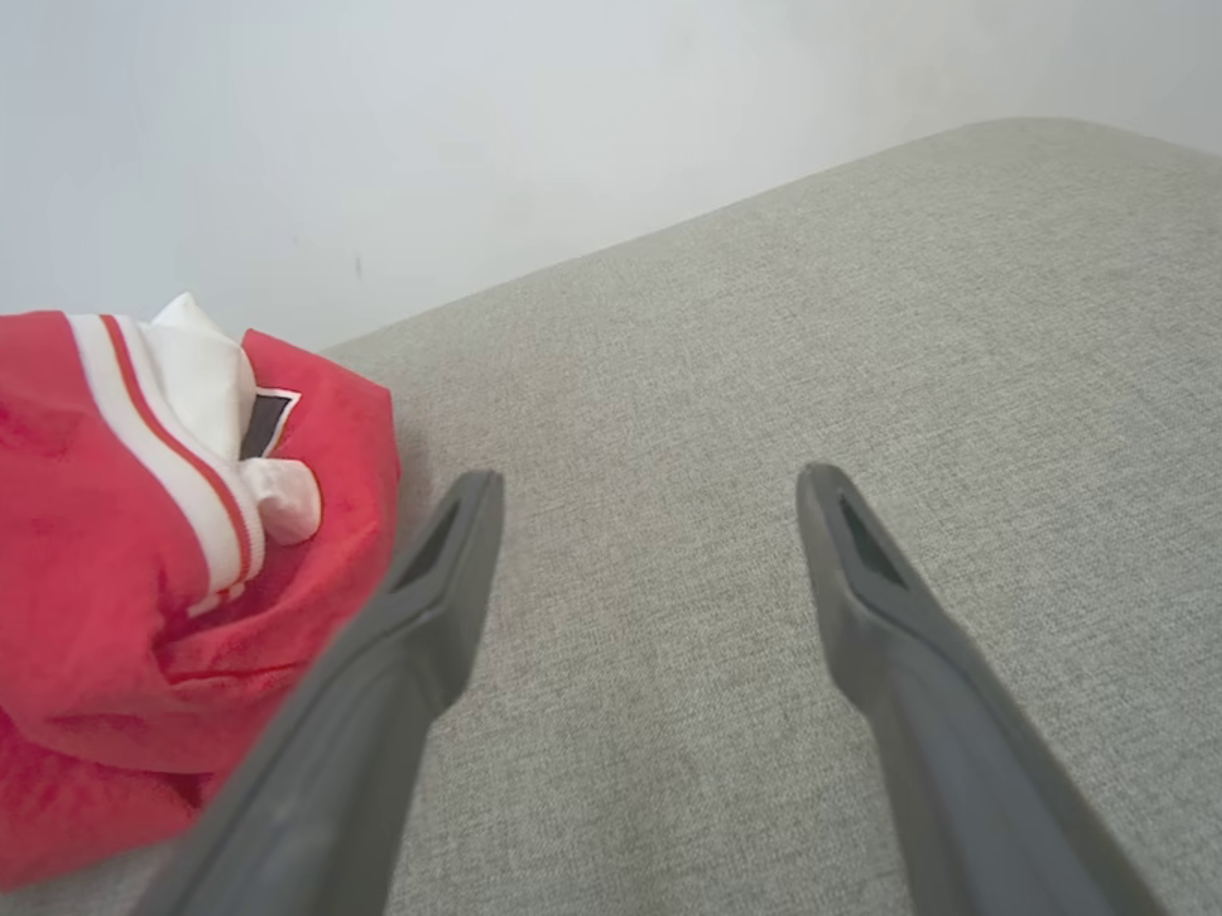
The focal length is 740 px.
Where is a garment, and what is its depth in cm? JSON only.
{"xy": [18, 651], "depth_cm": 14.3}
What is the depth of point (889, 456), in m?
0.218
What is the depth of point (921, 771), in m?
0.069
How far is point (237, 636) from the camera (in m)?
0.159
